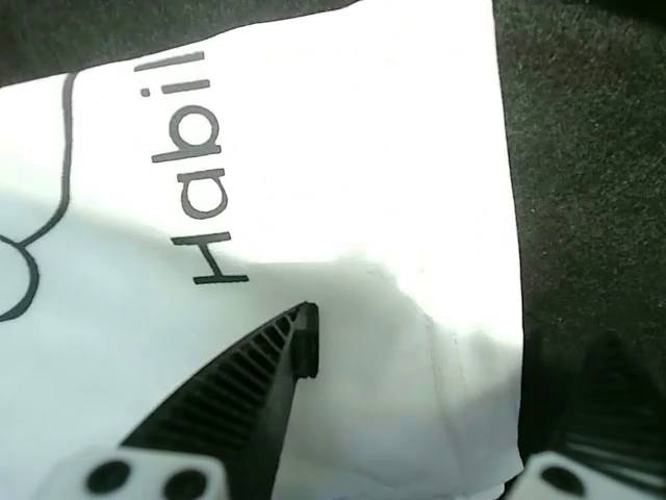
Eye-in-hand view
The estimated depth of the white shirt at column 343, row 156 from the camera is 5.9 inches.
The spot at column 646, row 42 has a depth from the camera of 5.2 inches.
The camera sees the spot at column 96, row 209 at a depth of 5.9 inches.
The 3D distance between the spot at column 324, row 452 and the white shirt at column 343, row 156 comes to 3.6 inches.
From the viewpoint of this photo, the spot at column 324, row 452 is 5.8 inches away.
